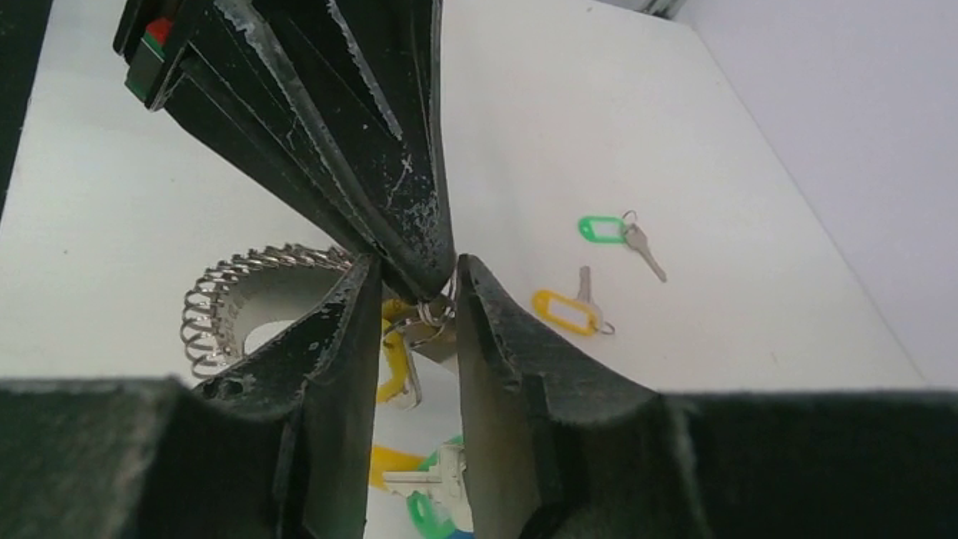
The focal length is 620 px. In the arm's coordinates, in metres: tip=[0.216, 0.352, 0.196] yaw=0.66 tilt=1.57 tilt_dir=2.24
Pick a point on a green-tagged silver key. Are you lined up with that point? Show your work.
Green-tagged silver key: pixel (636, 239)
Spot straight below the gripper: (418, 266)
Offset right in the image: about 0.262 m
Offset up in the image: about 0.206 m
Image right, in the arm's axes = (cos(yaw), sin(yaw)) = (cos(0.66), sin(0.66)) = (0.790, 0.613)
Image up, in the arm's axes = (-sin(yaw), cos(yaw)) = (-0.613, 0.790)
Move = offset right * image right + offset up * image up = 0.262 * (0.790, 0.613) + 0.206 * (-0.613, 0.790) = (0.081, 0.323) m
Target = tip + move = (0.216, 0.352) + (0.081, 0.323) = (0.297, 0.675) m
Length of the move = sqrt(0.081^2 + 0.323^2) = 0.333 m
Lined up (within 0.02 m)? 0.333 >= 0.02, so no
